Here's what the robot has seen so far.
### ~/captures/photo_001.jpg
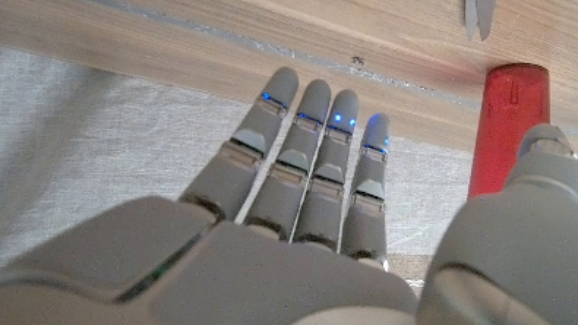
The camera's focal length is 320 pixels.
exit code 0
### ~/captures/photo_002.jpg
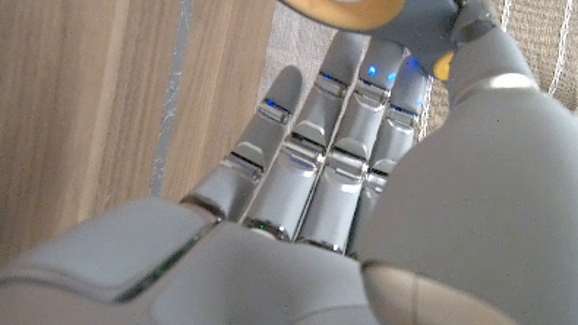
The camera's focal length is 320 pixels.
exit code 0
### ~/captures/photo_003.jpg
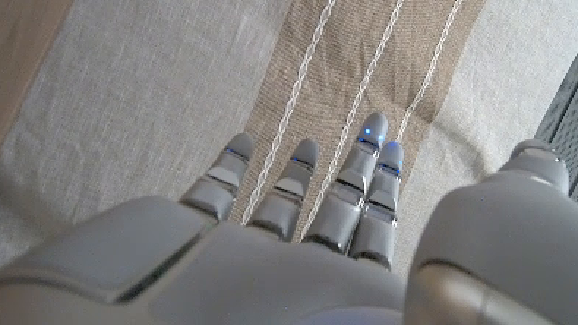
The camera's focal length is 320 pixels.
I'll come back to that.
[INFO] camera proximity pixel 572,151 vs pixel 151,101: pixel 151,101
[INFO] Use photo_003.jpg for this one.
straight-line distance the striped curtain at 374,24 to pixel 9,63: 0.469 meters
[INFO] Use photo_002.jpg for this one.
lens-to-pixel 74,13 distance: 0.222 meters
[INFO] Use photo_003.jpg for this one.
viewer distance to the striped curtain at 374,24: 0.546 meters
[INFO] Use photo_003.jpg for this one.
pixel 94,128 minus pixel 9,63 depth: 0.086 meters
